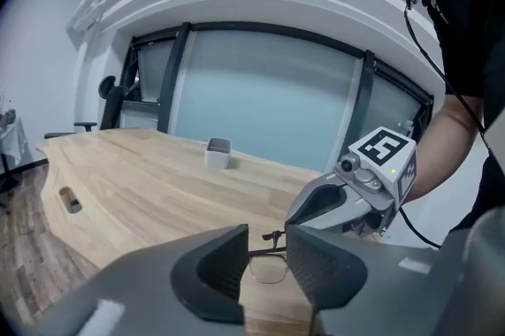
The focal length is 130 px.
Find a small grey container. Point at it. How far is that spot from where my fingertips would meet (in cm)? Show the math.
Where the fingertips would meet: at (274, 222), depth ≈ 11.0 cm
Small grey container: at (218, 152), depth ≈ 45.6 cm
Ahead = object depth - fingertip depth = 45.6 - 11.0 = 34.6 cm
Right of the fingertips ≈ -17.2 cm
Down from the fingertips ≈ -8.5 cm
Distance = √(ahead² + right² + down²) = √(34.6² + (-17.2)² + (-8.5)²) = 39.6 cm
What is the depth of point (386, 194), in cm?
12.3
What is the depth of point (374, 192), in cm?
13.4
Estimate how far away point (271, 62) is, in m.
0.987
